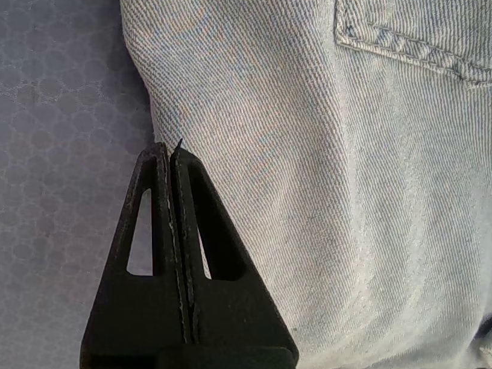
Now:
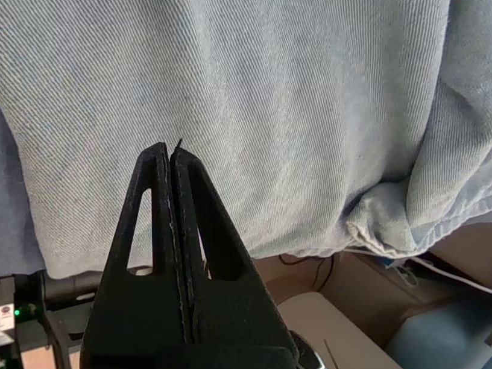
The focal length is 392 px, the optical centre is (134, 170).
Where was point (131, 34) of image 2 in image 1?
[286, 187]
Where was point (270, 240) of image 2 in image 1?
[387, 357]
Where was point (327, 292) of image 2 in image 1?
out of view
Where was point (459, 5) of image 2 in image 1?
out of view
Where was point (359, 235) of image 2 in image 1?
out of view
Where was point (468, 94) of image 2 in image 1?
out of view
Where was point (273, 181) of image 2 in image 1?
[401, 306]
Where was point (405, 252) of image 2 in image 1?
out of view
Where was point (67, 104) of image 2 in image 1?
hidden
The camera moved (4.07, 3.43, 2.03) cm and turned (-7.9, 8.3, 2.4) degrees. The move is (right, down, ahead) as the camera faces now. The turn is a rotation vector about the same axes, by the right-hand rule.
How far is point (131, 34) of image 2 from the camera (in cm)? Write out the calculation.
Match in image 1: (286, 187)
Lens distortion: small
With the camera's turn undone = (286, 187) rotated by (7.9, -8.3, -2.4) degrees = (224, 128)
Disparity in y = 128 - 34 = 94 px
Pixels from centre = 128 - 170 = -42 px
Depth = (focal length * move down - pixels from centre * move ahead) / disparity = (392 * 3.43 - (-42) * 2.03) / 94 = (1344.56 - (-85.26)) / 94 = 1429.82 / 94 = 15.2 cm
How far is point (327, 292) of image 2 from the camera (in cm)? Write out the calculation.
Match in image 1: out of view, so can't triangulate
Depth ≈ 133.0 cm
